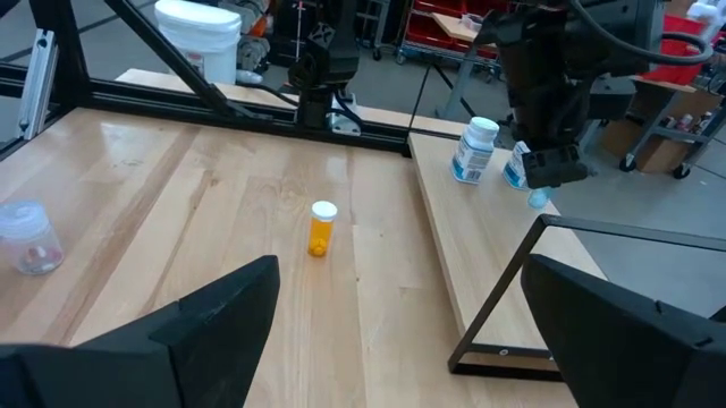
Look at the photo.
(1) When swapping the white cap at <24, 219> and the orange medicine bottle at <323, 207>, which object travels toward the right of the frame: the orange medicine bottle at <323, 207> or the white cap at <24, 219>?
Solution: the white cap
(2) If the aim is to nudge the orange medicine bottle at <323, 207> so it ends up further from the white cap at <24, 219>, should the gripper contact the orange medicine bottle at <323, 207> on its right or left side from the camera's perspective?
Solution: left
